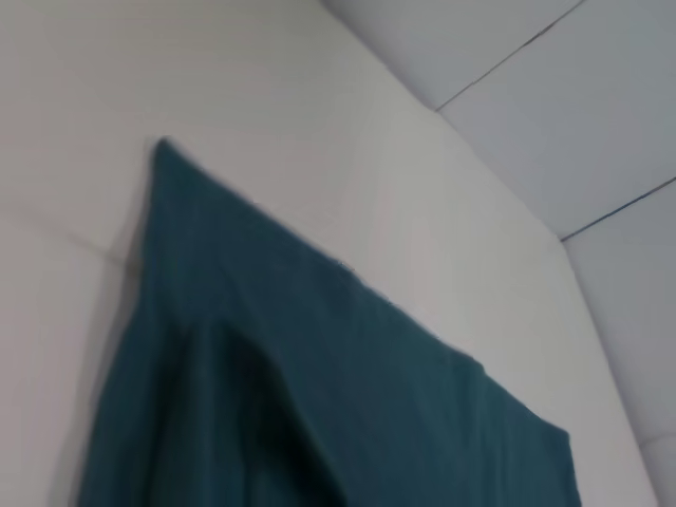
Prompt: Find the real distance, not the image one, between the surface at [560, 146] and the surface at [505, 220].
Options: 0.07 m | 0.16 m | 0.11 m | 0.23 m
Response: 0.16 m

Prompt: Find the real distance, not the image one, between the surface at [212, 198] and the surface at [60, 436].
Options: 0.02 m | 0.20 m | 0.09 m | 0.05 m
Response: 0.20 m

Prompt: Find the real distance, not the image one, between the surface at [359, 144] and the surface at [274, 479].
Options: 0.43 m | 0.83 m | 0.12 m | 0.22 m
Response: 0.43 m

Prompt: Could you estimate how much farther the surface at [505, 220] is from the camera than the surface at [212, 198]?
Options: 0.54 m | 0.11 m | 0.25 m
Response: 0.54 m

